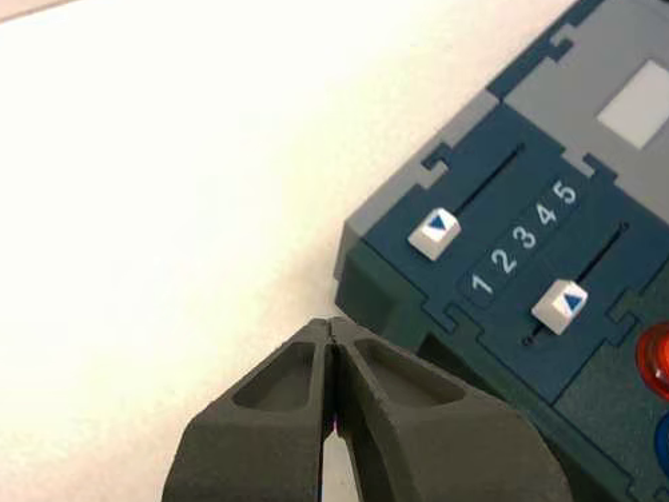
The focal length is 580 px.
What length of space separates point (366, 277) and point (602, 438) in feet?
0.355

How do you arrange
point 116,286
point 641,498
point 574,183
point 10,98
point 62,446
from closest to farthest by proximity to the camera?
point 641,498, point 574,183, point 62,446, point 116,286, point 10,98

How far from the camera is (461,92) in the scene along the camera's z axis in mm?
384

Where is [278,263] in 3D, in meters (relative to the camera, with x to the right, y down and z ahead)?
(-0.033, 0.007, 0.334)

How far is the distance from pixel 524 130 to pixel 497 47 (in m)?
0.152

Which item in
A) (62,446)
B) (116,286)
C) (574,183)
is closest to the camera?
(574,183)

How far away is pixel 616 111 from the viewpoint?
0.281 metres

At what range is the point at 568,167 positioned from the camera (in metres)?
0.268

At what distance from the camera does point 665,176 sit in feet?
0.885

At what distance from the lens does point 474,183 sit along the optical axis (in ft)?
0.858

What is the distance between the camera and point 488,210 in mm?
257

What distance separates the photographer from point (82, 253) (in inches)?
12.91

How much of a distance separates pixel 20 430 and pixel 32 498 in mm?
35

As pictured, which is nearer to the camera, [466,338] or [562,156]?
[466,338]

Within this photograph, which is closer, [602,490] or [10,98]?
[602,490]

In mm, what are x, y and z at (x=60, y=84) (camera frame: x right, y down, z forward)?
(-181, -110, 367)

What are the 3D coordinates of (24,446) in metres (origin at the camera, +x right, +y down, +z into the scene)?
(-0.162, 0.102, 0.290)

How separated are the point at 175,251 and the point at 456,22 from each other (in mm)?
250

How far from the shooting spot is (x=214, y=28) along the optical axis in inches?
15.36

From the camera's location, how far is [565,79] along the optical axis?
0.286 meters

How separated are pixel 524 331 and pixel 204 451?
0.196 meters

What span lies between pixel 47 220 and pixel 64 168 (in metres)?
0.036

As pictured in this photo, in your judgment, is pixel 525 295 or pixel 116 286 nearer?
pixel 525 295
